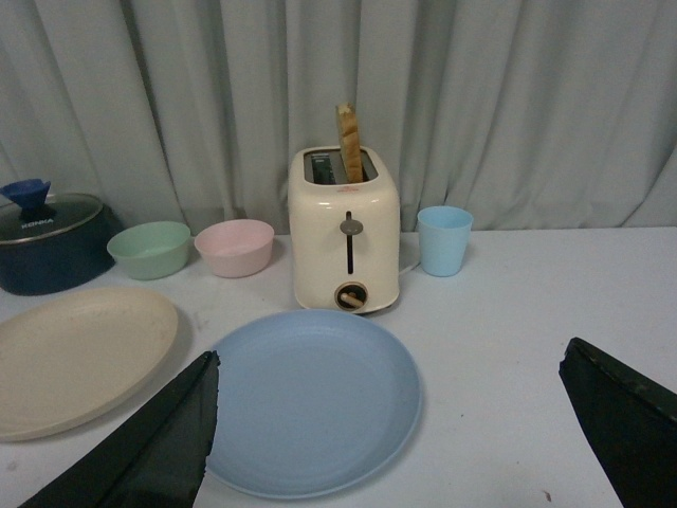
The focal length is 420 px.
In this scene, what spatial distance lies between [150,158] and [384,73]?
1.216 ft

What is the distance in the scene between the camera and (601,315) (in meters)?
0.527

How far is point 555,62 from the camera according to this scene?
574 mm

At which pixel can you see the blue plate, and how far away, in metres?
(308,397), 0.415 metres

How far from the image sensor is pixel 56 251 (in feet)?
1.871

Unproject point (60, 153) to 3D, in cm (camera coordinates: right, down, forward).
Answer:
(-42.3, -16.0, 63.4)

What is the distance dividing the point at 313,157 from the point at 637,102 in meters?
0.472

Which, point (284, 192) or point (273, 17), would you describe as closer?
point (273, 17)

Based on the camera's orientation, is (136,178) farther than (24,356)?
Yes

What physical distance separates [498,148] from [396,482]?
49.3 centimetres

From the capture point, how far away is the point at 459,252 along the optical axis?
1.925ft

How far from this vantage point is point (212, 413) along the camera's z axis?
9.5cm

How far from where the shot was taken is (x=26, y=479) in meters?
0.350

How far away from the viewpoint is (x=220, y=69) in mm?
582

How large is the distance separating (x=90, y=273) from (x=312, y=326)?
36.2 centimetres

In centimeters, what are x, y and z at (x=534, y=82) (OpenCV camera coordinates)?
(27.4, -24.8, 58.5)

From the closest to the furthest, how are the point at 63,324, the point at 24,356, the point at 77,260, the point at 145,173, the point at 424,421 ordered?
the point at 424,421 → the point at 24,356 → the point at 63,324 → the point at 77,260 → the point at 145,173

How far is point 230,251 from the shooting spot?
0.670m
